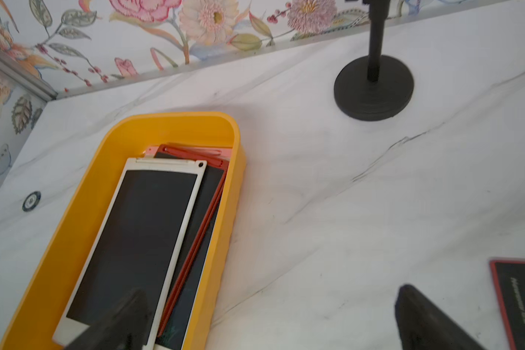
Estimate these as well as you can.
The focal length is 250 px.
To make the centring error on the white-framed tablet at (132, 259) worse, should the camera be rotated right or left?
right
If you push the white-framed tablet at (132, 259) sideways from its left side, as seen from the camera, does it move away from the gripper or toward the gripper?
toward the gripper
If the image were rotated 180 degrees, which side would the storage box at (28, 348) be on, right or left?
right
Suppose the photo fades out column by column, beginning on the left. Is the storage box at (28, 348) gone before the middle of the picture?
yes
